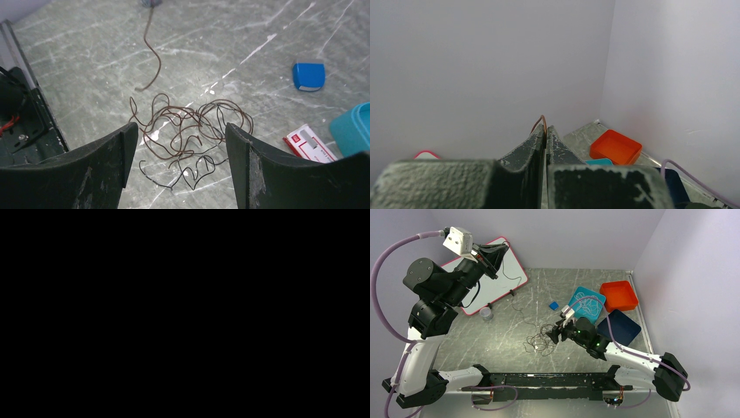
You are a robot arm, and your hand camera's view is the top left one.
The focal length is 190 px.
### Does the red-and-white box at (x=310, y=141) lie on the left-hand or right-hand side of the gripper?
Right.

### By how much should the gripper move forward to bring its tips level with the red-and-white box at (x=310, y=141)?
Roughly 4.7 centimetres.

